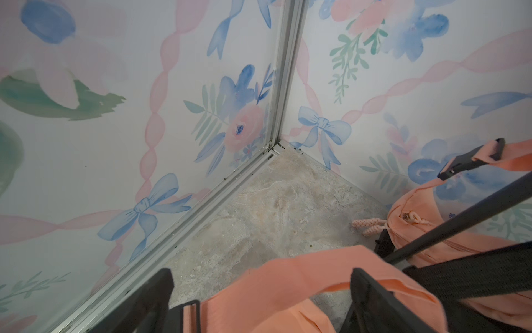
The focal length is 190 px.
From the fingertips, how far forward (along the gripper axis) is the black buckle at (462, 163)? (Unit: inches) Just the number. 6.1
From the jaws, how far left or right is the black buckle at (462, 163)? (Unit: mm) right: 258
